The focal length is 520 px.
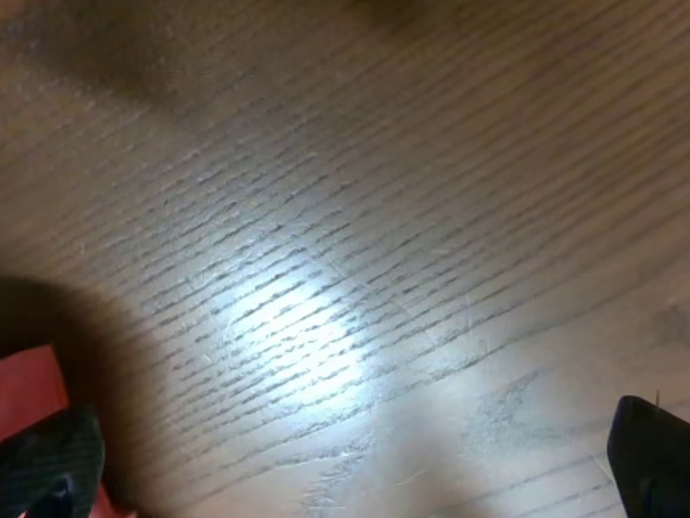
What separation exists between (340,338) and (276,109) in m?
0.081

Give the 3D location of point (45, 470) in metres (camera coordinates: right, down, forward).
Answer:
(-0.048, 0.034, 0.083)

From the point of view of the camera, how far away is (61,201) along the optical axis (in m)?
0.157

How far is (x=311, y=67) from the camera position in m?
0.146

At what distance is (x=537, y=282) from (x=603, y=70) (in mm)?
71

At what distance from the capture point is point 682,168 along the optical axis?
0.167m

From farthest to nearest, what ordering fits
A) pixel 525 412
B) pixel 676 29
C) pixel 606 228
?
pixel 525 412 > pixel 606 228 > pixel 676 29

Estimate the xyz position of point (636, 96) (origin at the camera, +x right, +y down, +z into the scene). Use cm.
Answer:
(9.0, -5.0, 15.6)

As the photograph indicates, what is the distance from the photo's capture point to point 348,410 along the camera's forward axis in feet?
0.647

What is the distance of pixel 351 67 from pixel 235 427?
0.444 feet

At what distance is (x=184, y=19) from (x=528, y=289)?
138 mm

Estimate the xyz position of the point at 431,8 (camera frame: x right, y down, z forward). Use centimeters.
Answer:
(2.4, -7.0, 14.2)

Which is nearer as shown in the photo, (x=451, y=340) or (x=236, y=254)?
(x=236, y=254)

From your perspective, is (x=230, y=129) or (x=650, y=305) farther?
(x=650, y=305)

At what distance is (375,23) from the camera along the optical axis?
143 mm

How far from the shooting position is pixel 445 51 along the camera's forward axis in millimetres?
147

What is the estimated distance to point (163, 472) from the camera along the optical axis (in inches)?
7.99

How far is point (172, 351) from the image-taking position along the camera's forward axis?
181 mm

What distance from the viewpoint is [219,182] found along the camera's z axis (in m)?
0.158

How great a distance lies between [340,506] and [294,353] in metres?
0.079

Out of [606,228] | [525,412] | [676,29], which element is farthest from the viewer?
[525,412]

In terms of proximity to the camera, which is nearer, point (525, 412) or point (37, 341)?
point (37, 341)
